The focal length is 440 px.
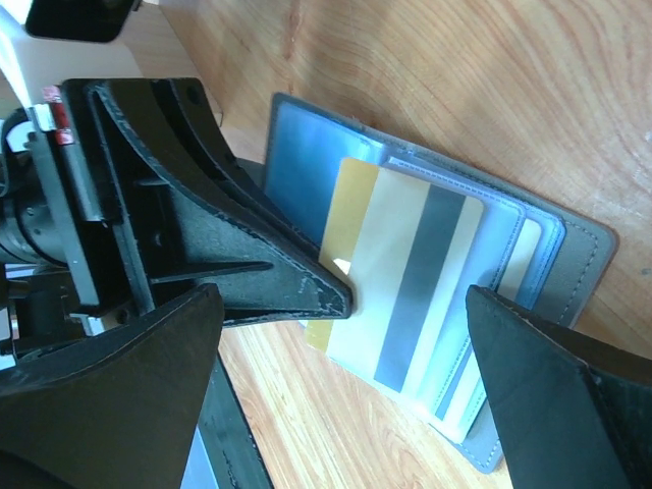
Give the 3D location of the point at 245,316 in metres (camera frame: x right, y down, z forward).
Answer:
(-0.033, 0.030, 0.183)

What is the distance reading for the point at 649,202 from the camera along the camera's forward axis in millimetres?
109

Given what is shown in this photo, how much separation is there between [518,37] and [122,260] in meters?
0.171

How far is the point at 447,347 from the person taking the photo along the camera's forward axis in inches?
6.22

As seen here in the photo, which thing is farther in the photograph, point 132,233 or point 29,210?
point 29,210

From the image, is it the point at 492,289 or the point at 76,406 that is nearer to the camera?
the point at 76,406

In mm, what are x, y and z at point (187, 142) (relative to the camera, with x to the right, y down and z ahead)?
(-56, -42, 181)

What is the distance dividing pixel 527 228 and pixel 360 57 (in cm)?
11.6

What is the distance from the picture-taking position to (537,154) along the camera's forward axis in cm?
13.4

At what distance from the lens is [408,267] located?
159 mm

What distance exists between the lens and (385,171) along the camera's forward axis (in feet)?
0.510

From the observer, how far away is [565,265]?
0.410 ft

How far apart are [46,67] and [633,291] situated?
0.207 metres

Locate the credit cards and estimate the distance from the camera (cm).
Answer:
(402,276), 16.2 cm

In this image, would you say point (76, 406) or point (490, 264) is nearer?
point (76, 406)

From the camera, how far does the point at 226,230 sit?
174 mm

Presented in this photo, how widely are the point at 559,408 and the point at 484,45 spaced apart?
0.388 feet

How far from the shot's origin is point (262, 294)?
0.180m
